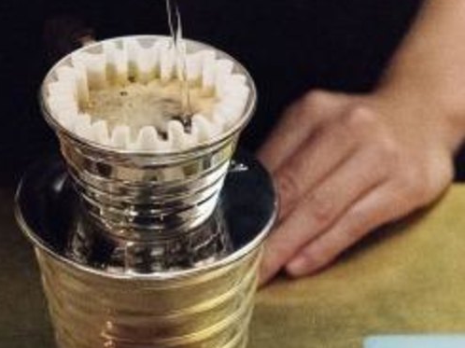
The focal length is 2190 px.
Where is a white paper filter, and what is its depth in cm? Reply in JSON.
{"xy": [146, 71], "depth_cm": 106.2}
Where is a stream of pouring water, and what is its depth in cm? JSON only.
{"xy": [170, 0], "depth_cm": 107.6}
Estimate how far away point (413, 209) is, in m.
1.24
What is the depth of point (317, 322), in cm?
115.0
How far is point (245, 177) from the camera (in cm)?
108.8
